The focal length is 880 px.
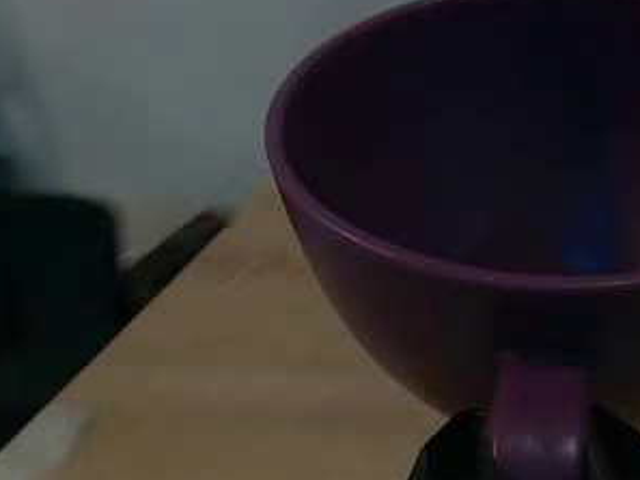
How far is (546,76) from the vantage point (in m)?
0.164

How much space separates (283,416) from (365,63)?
18.2 cm

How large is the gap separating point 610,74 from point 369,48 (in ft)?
0.149

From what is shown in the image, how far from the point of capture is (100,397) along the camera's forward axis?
0.342 meters

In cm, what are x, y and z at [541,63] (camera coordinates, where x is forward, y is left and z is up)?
(16.3, -4.1, 3.3)

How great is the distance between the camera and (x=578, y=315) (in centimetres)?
9.3

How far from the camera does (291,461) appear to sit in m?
0.283

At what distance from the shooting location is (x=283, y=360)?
34.5cm

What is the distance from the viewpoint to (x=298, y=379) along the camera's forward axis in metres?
0.331

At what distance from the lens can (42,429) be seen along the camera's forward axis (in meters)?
0.328

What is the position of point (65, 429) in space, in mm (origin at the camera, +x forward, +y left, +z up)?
(324, 91, -69)

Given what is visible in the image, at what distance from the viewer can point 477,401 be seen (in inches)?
4.46

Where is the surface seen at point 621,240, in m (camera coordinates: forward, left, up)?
(0.171, -0.061, 0.000)

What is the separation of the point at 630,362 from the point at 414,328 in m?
0.026

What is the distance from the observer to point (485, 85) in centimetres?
16.5
